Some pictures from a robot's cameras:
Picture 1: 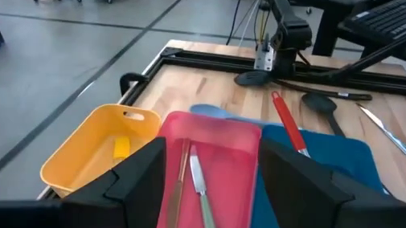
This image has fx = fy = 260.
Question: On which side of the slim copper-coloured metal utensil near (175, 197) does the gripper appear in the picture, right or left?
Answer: Right

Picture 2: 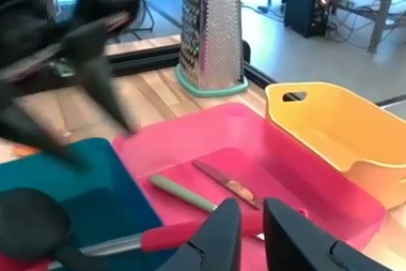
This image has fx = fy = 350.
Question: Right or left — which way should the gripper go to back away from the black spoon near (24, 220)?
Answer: Right

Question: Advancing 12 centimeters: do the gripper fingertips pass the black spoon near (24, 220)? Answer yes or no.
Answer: No

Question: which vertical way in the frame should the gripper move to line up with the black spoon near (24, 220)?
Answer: Down

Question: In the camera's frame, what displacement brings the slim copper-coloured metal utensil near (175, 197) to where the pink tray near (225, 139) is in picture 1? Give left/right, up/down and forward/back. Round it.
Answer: Right by 10 centimeters, then up by 9 centimeters, then forward by 9 centimeters

